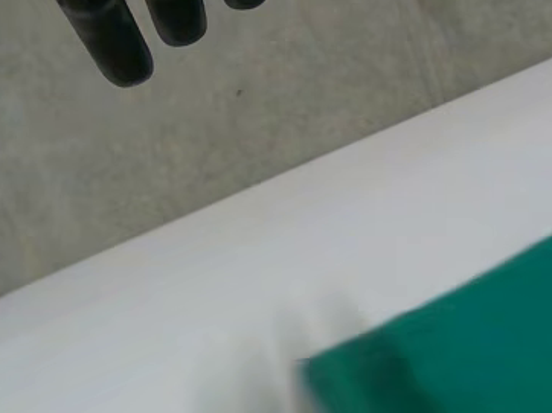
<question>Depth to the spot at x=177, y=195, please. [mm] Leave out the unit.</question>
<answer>665</answer>
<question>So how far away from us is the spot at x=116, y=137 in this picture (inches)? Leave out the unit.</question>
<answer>25.2</answer>
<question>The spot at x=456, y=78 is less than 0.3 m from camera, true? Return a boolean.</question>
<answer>false</answer>
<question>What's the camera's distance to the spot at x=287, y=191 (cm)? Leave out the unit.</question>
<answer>61.3</answer>
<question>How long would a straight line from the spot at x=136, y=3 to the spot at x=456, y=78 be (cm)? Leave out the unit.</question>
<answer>35.1</answer>
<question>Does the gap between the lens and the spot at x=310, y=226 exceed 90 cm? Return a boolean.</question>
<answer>false</answer>
